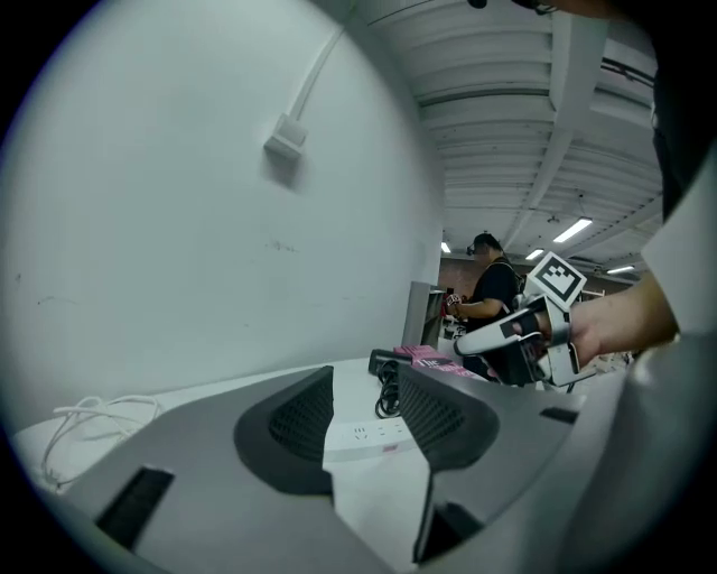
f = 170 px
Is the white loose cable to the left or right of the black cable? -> Left
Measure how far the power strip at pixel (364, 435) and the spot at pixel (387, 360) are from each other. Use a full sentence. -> The distance separating the power strip at pixel (364, 435) and the spot at pixel (387, 360) is roughly 22.9 cm.
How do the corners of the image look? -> The corners are black because of the round, fisheye-like view.
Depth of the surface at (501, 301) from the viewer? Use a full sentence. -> From the viewpoint of this photo, the surface at (501, 301) is 94.7 cm away.
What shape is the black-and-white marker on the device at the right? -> The marker is square.
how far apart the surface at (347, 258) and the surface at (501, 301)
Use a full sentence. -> A straight line from the surface at (347, 258) to the surface at (501, 301) would be 107.8 cm long.
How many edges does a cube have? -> A cube has twelve edges.
